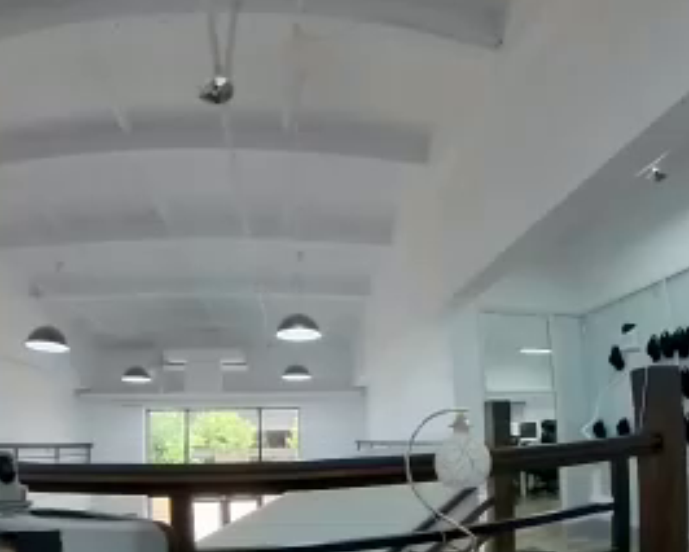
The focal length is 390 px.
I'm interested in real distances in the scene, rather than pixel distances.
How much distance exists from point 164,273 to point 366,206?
2960mm

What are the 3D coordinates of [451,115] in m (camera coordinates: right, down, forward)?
(0.957, -1.531, 3.627)

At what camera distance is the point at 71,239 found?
453.7cm

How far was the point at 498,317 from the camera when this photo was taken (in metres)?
4.290

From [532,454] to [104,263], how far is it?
559.2cm

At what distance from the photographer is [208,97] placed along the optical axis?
2.236 m

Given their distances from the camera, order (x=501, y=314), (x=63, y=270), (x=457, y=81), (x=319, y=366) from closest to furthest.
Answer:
1. (x=457, y=81)
2. (x=501, y=314)
3. (x=63, y=270)
4. (x=319, y=366)

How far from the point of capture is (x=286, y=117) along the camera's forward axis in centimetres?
357.0

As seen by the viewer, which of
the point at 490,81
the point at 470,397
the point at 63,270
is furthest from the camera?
the point at 63,270

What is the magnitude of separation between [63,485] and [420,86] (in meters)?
3.547

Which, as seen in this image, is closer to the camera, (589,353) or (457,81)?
(457,81)

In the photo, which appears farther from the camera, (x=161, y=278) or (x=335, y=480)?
(x=161, y=278)

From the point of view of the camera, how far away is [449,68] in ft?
10.174

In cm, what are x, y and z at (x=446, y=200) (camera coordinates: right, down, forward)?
(89.6, -69.4, 351.4)

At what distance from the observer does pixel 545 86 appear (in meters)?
2.075

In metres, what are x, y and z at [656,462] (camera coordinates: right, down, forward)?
(1.187, 0.643, 1.083)

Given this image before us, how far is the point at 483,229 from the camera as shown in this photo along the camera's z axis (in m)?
2.774

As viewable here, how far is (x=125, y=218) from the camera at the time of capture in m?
4.536

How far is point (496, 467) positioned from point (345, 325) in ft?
17.936

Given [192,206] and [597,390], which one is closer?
[597,390]

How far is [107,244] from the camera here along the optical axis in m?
4.782

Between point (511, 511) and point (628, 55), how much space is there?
270.9 cm

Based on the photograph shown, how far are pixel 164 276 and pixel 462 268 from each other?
4227mm
